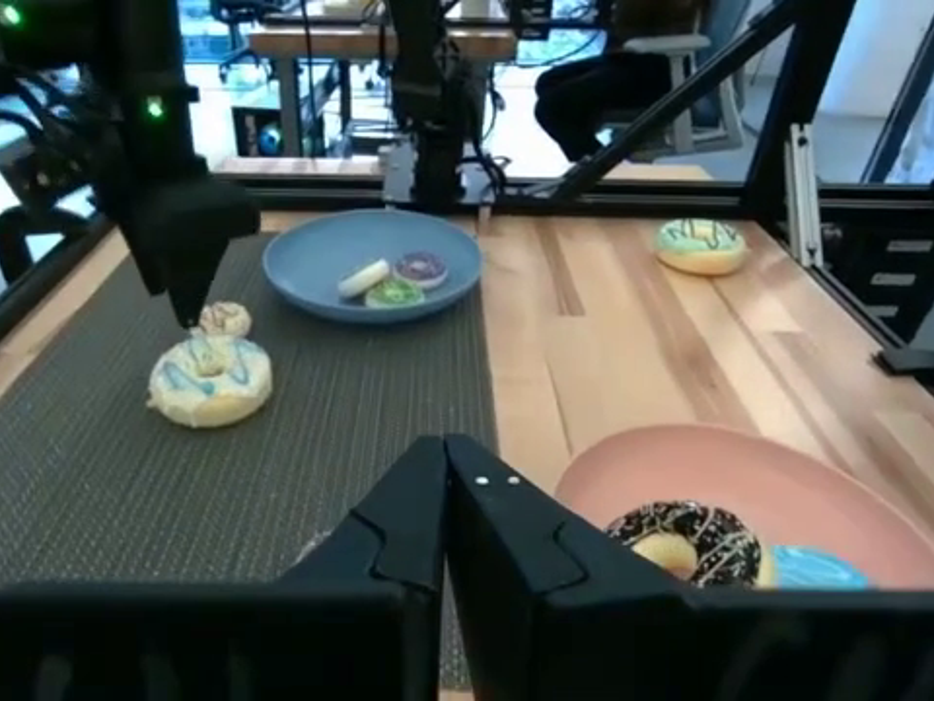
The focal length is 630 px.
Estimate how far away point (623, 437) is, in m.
0.387
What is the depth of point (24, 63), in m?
0.297
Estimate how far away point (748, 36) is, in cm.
62.8
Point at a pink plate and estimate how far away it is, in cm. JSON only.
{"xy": [711, 466], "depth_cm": 38.4}
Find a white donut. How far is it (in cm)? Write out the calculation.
Location: (211, 382)
Edge pixels: (150, 381), (271, 381)
Span in the image = 271 - 150 = 121 px
Physical span ≈ 8.2 cm
Distance = focal length · physical span / span in the image = 630 · 8.2 / 121 = 42.7 cm
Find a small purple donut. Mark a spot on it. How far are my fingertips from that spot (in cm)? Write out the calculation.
Where the fingertips would meet: pixel (448, 467), depth ≈ 11.0 cm
Small purple donut: pixel (421, 269), depth ≈ 58.3 cm
Forward = object depth - fingertip depth = 58.3 - 11.0 = 47.3 cm
Right of the fingertips ≈ 1.8 cm
Down from the fingertips ≈ -10.0 cm
Distance = √(forward² + right² + down²) = √(47.3² + 1.8² + (-10.0)²) = 48.4 cm
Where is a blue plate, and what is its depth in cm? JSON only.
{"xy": [339, 242], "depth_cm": 64.8}
